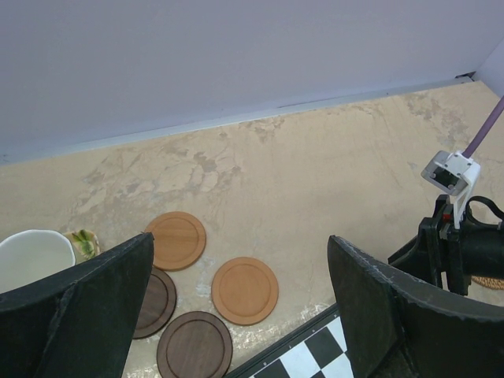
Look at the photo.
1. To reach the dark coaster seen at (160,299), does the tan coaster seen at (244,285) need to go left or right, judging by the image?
left
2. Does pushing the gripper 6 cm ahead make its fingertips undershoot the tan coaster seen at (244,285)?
Yep
